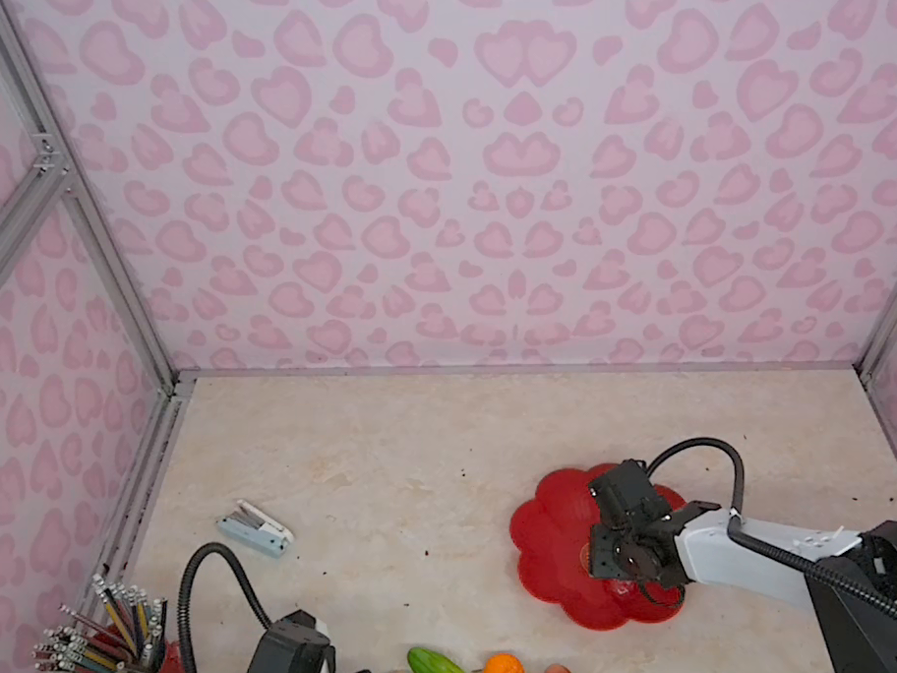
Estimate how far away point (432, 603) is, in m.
0.965
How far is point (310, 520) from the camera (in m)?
1.050
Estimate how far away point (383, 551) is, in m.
1.020
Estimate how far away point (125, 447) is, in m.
1.163
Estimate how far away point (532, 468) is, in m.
1.102
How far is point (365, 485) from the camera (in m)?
1.093
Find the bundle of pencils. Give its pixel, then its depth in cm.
(109, 650), 80.8 cm
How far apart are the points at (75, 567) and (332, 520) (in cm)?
36.1
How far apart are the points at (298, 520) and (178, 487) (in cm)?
20.1
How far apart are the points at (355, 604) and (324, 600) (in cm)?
4.2
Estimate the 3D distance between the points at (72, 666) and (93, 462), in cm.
41.6
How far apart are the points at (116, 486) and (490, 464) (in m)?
0.579
